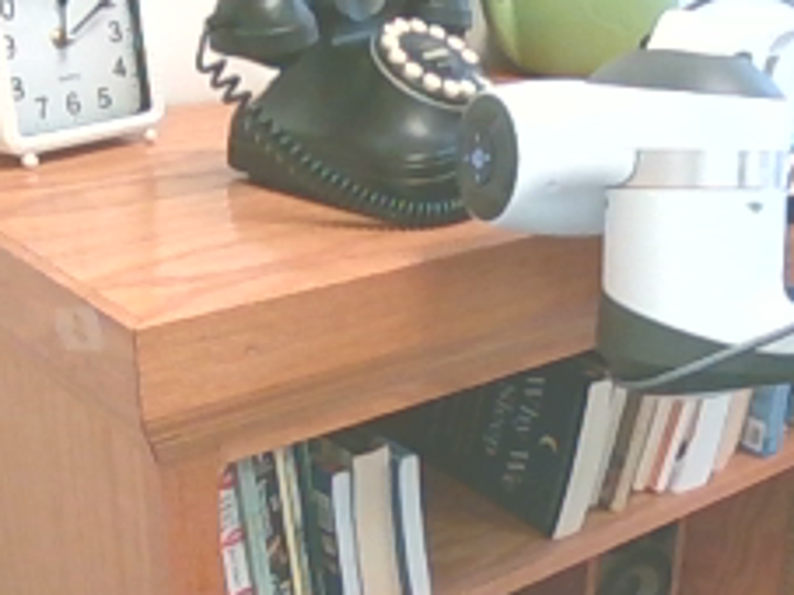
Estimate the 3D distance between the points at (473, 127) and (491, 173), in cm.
3.0
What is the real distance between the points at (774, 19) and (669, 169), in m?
0.189
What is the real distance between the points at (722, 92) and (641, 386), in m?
0.156
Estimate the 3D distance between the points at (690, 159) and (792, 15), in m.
0.203
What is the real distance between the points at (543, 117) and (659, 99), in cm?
6.2
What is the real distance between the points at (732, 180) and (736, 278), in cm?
4.9
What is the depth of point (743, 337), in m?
0.719
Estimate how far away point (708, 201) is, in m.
0.708
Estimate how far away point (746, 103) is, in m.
0.700
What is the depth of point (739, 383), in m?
0.731
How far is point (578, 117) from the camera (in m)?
0.728
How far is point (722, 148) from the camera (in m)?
0.702
